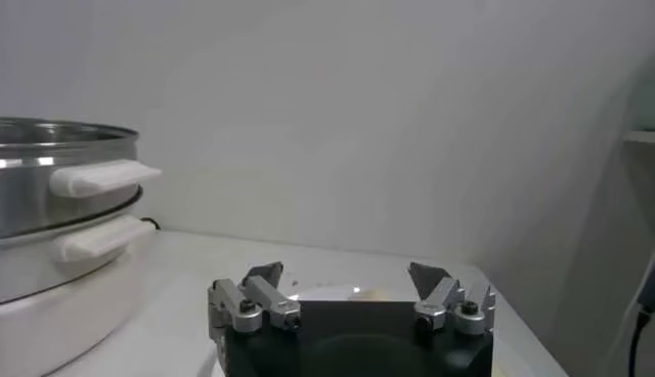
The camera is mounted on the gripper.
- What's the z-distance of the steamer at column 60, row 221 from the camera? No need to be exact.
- Approximately 28 cm.
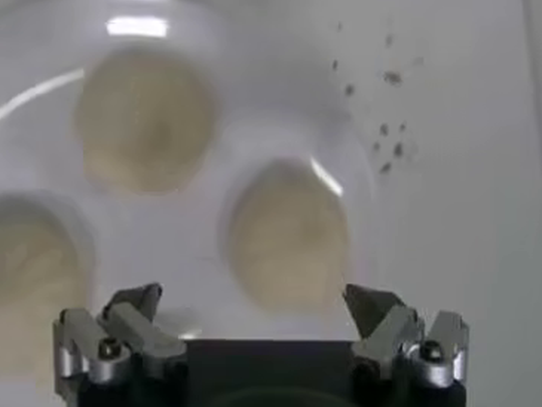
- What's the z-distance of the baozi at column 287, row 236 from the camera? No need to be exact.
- Approximately 34 cm.
